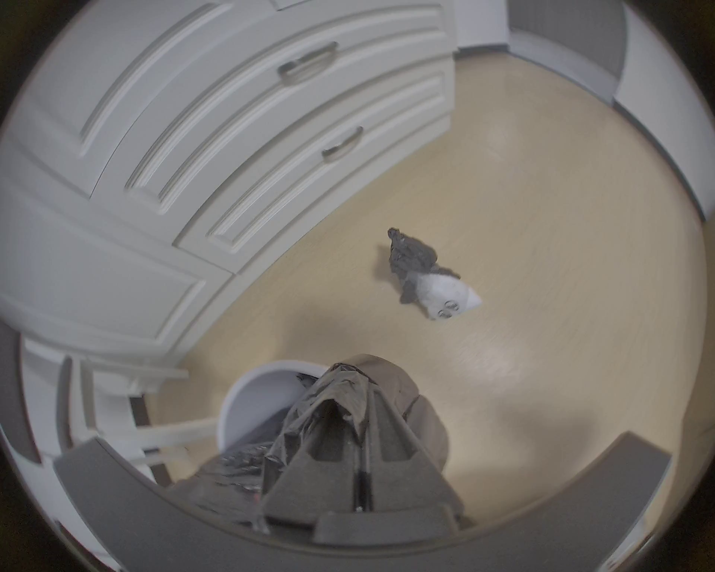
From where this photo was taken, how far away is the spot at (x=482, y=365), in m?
Roughly 0.315 m
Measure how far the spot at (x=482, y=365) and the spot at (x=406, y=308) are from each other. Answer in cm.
Roughly 18.9 cm
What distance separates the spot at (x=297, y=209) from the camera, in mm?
Roughly 427 mm
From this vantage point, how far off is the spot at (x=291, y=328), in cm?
Roughly 45.2 cm
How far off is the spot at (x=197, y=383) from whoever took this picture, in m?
Roughly 0.492 m
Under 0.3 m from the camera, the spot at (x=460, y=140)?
Nope
